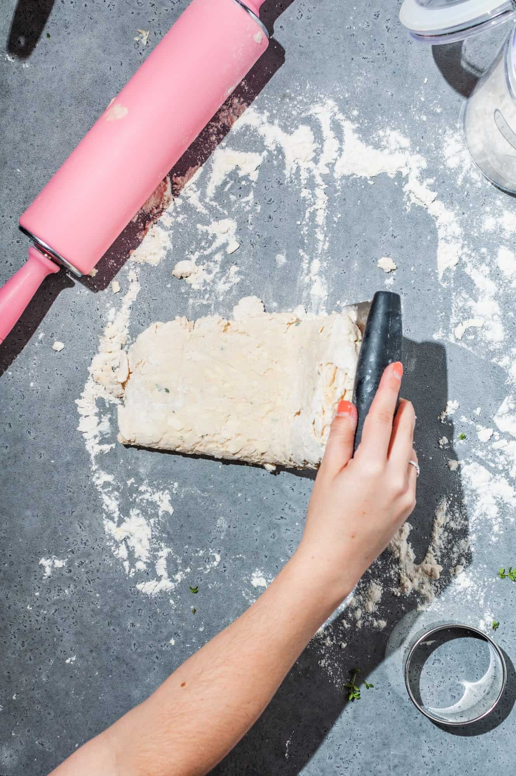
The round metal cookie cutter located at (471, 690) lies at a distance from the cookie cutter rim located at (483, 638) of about 4.4 cm.
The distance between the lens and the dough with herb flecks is 51.4 cm.
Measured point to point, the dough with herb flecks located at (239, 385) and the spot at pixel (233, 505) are 10.1 cm apart.
